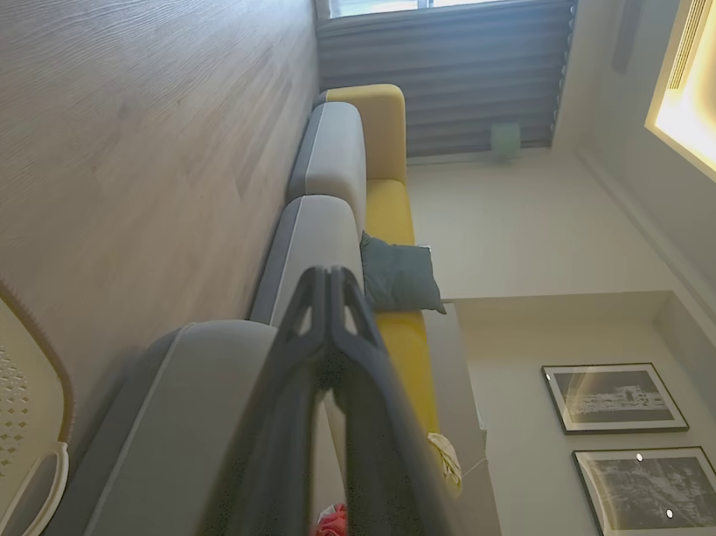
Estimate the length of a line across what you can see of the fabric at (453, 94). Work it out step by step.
Physical span ≈ 116.3 cm
Opposite edges: (444, 7), (460, 152)
Apparent span = √((460 - 444)² + (152 - 7)²) = 146 px
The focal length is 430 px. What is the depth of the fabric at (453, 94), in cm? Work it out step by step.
Distance = focal length × physical span / apparent span = 430 × 116.3 / 146 = 342.5 cm
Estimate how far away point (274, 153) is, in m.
1.90
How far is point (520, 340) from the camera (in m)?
2.47
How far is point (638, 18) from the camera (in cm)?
273.9
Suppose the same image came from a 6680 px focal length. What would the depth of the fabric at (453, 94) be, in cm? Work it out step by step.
Distance = focal length × physical span / apparent span = 6680 × 116.3 / 146 = 5321.1 cm
